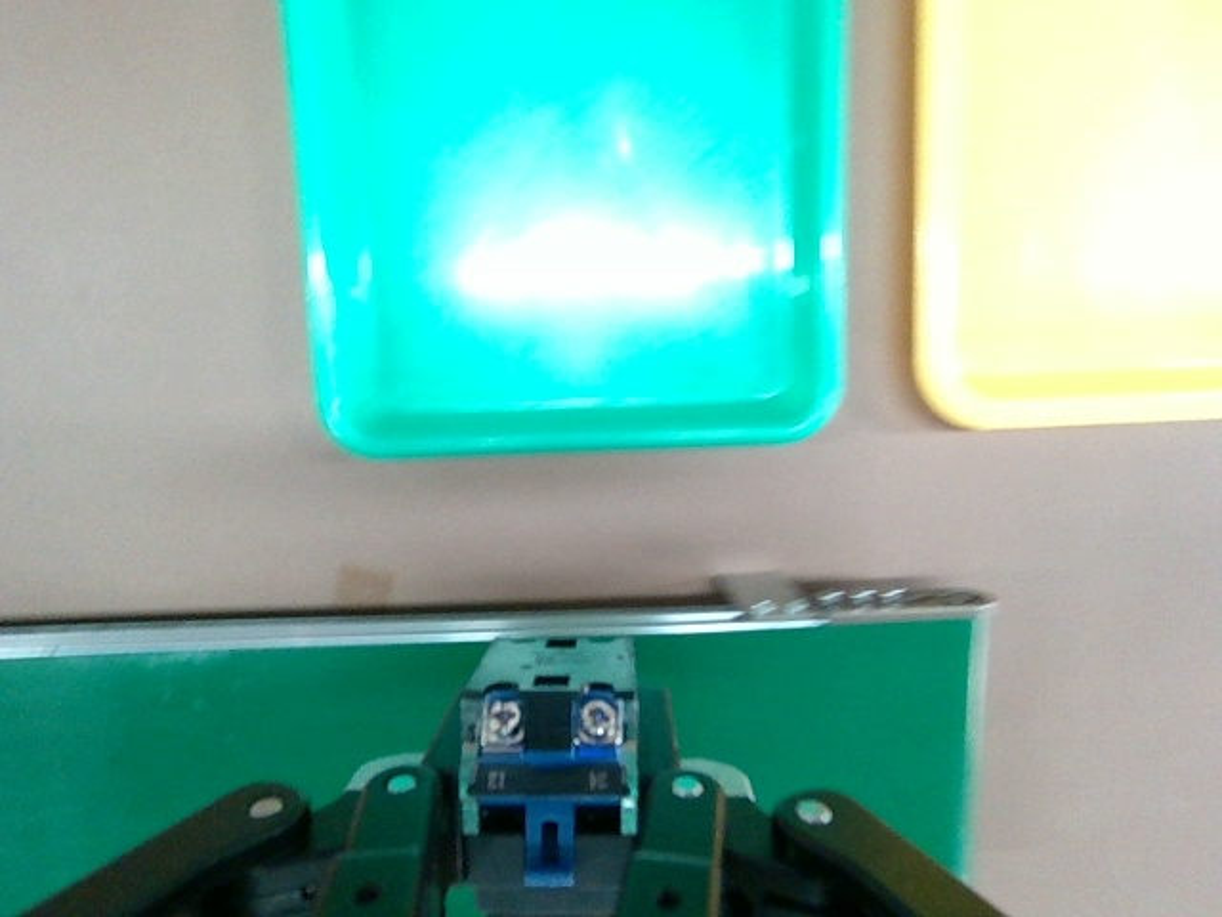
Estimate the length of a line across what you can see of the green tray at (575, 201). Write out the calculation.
Real span ≈ 25.3 cm
Edge pixels: (302, 229), (842, 229)
Apparent span = 842 - 302 = 540 px
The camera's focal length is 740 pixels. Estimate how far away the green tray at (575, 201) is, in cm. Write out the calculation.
Depth = focal length · real span / apparent span = 740 · 25.3 / 540 = 34.7 cm
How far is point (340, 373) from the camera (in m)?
0.355
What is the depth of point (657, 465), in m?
0.386
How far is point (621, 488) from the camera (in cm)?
38.7
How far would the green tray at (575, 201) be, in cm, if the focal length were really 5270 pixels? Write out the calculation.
Depth = focal length · real span / apparent span = 5270 · 25.3 / 540 = 246.9 cm
